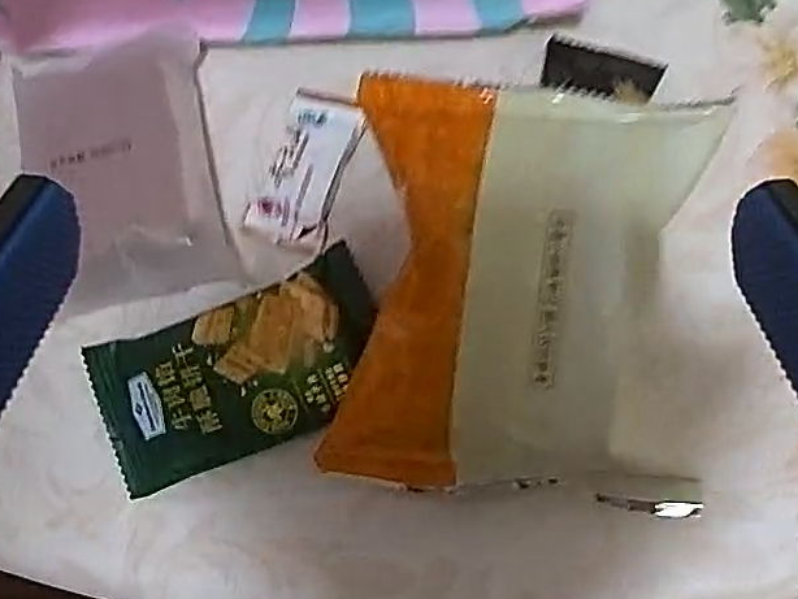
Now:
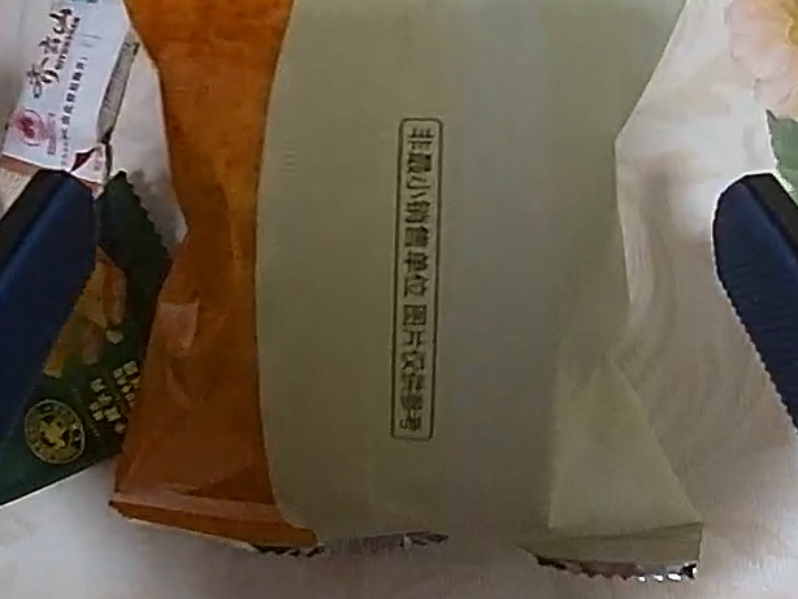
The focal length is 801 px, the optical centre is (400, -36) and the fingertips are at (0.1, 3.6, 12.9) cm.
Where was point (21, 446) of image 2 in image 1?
[245, 421]
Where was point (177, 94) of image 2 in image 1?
[417, 192]
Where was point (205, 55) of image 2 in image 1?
[434, 169]
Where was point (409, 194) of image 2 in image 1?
[550, 253]
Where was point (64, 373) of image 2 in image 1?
[287, 371]
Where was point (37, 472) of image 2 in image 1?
[257, 440]
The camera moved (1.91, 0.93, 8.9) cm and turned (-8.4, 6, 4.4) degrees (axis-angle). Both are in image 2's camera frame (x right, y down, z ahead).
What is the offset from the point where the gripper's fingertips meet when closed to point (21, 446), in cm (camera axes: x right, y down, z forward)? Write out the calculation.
Same point in image 1: (245, 421)
Lens distortion: too large to triangulate
Depth by eye ≈ 12.6 cm
Right of the camera ≈ -7.6 cm
Down from the camera ≈ 9.7 cm
From the fingertips = (right, down, depth) - fingertips = (-7.6, 9.7, 12.6) - (0.1, 3.6, 12.9) = (-7.7, 6.1, -0.3) cm
If I closed now, would that point be between the fingertips? no
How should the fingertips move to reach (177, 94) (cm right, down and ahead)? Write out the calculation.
Same point in image 1: (417, 192)
Lens distortion: small
Without the rotation = (417, 192) rotated by (8.4, -6, -4.4) degrees = (346, 71)
Parallax in x = 346 - 177 = 169 px
Pixels from centre = 346 - 400 = -54 px
Depth = (focal length * move right - pixels from centre * move ahead) / parallax = (801 * 1.91 - (-54) * 8.9) / 169 = (1529.91 - (-480.6)) / 169 = 2010.51 / 169 = 11.9 cm
Right of the camera = (x - centre x) * depth / focal length = (177 - 400) * 11.9 / 801 = -3.3 cm
Down from the camera = (y - centre y) * depth / focal length = (94 - (-36)) * 11.9 / 801 = 1.9 cm
From the fingertips = (right, down, depth) - fingertips = (-3.3, 1.9, 11.9) - (0.1, 3.6, 12.9) = (-3.4, -1.7, -1.0) cm
If I closed now, would that point be between the fingertips? no
